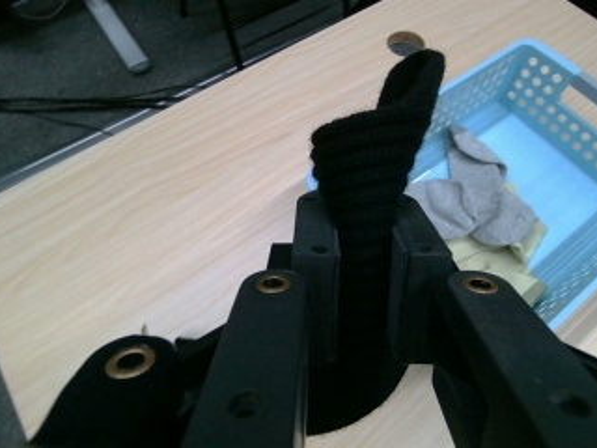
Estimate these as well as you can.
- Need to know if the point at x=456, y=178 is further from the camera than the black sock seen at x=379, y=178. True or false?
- true
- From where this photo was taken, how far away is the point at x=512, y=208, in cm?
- approx. 37.3 centimeters
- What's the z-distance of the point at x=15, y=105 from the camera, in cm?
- approx. 137.9 centimeters
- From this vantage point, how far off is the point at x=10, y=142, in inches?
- approx. 51.8 inches
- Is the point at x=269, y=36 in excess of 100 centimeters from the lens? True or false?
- true
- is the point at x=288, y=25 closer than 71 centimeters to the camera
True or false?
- false
